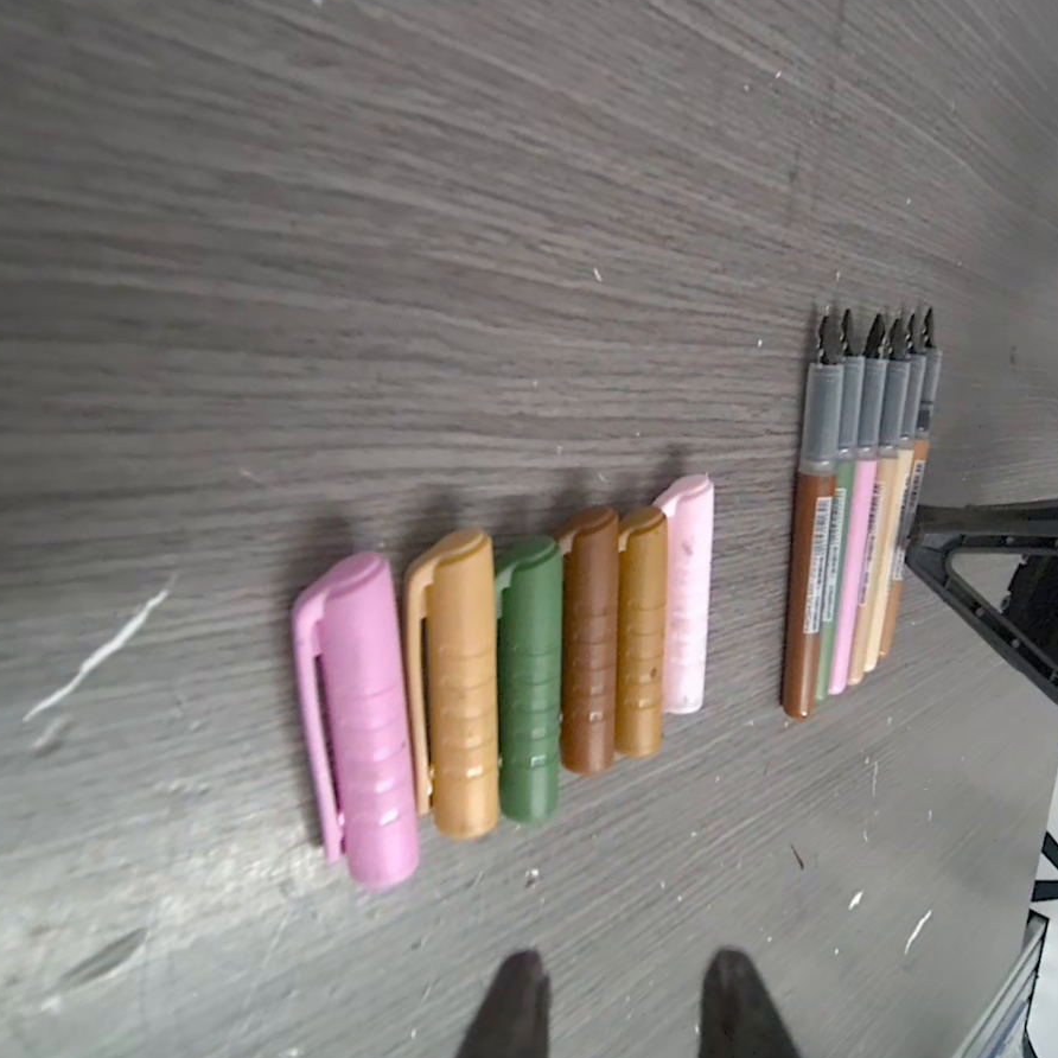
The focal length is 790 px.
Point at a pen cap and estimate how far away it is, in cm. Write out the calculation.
Location: (523, 679)
Opposite edges: (529, 537), (529, 823)
Size in the image = 823 - 537 = 286 px
Physical size ~ 5.9 cm
Depth = focal length * physical size / size in the image = 790 * 5.9 / 286 = 16.3 cm
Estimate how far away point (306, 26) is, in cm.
12.0
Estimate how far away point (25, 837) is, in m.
0.114
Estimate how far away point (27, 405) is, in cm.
10.4
